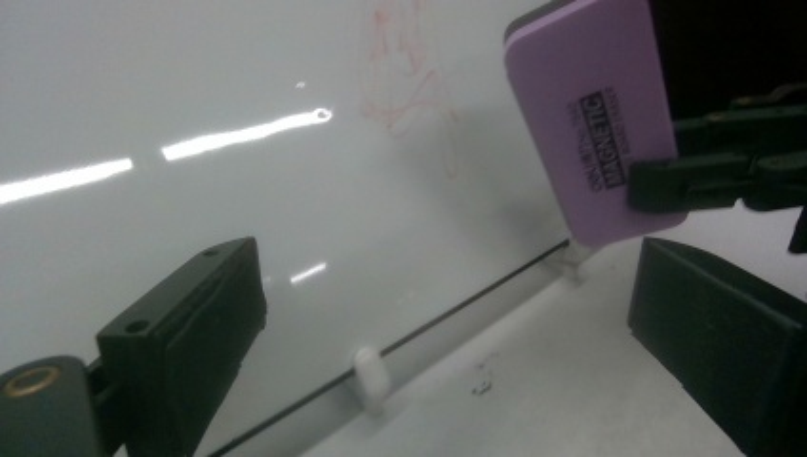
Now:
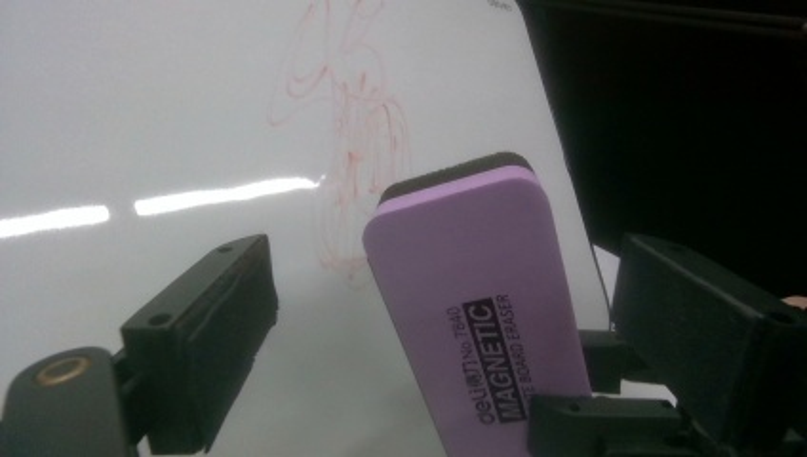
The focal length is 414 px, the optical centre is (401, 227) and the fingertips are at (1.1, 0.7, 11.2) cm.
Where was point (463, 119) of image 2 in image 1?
out of view
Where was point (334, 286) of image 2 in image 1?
[376, 132]
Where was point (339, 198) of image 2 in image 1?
[372, 55]
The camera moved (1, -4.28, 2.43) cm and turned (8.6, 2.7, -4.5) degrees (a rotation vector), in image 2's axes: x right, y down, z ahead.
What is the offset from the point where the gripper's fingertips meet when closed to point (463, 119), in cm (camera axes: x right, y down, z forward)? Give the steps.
Same point in image 1: out of view, so can't triangulate
Depth ≈ 26.4 cm
Right of the camera = (x - centre x) · depth / focal length = (463 - 401) · 26.4 / 414 = 4.0 cm
Down from the camera = (y - centre y) · depth / focal length = (119 - 227) · 26.4 / 414 = -6.9 cm
Offset = (right, down, depth) - fingertips = (4.0, -6.9, 26.4) - (1.1, 0.7, 11.2) = (2.9, -7.6, 15.2) cm
Is that point where the fingertips would close? no
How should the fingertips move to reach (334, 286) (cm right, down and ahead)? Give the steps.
Same point in image 1: (376, 132)
Lens distortion: small
Without the rotation = (376, 132) rotated by (-8.6, -2.7, 4.5) degrees = (362, 193)
Disparity in y = 193 - 286 = -93 px
Pixels from centre = 193 - 227 = -34 px
Depth = (focal length · move down - pixels from centre · move ahead) / disparity = (414 · (-4.28) - (-34) · 2.43) / (-93) = (-1771.92 - (-82.62)) / (-93) = -1689.3 / (-93) = 18.2 cm
Right of the camera = (x - centre x) · depth / focal length = (334 - 401) · 18.2 / 414 = -2.9 cm
Down from the camera = (y - centre y) · depth / focal length = (286 - 227) · 18.2 / 414 = 2.6 cm
Offset = (right, down, depth) - fingertips = (-2.9, 2.6, 18.2) - (1.1, 0.7, 11.2) = (-4.0, 1.9, 7.0) cm
Is that point where the fingertips would close? no
